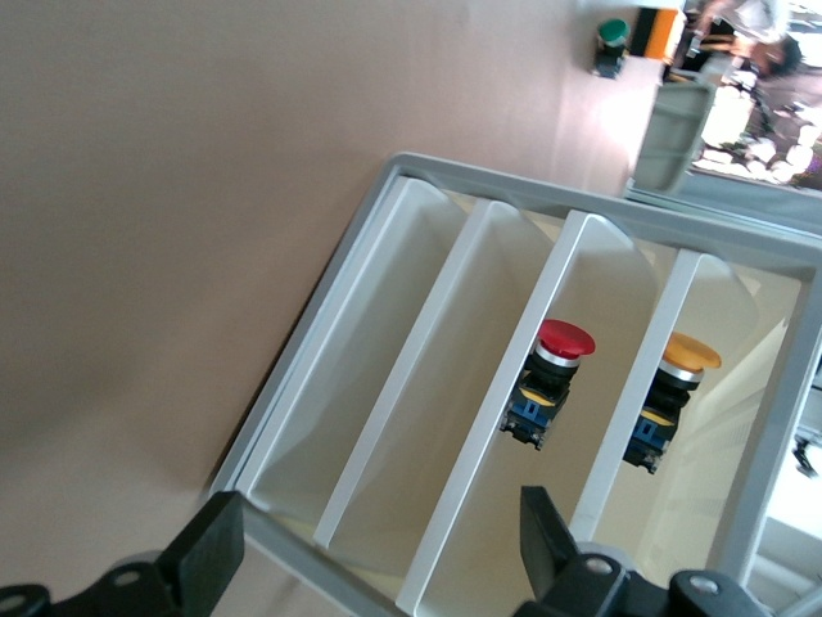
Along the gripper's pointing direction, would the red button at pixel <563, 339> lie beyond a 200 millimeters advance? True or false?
False.
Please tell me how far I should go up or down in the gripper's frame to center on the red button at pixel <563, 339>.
The gripper's vertical error to the red button at pixel <563, 339>, expressed in its own frame, is 1.3 inches up.
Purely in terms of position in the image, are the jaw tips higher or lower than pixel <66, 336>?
In the image, the jaw tips appear lower than pixel <66, 336>.
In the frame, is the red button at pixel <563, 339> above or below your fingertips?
The red button at pixel <563, 339> appears above the fingertips in the frame.
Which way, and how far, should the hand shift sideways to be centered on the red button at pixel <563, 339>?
Roughly 3.9 inches right for the red button at pixel <563, 339>.
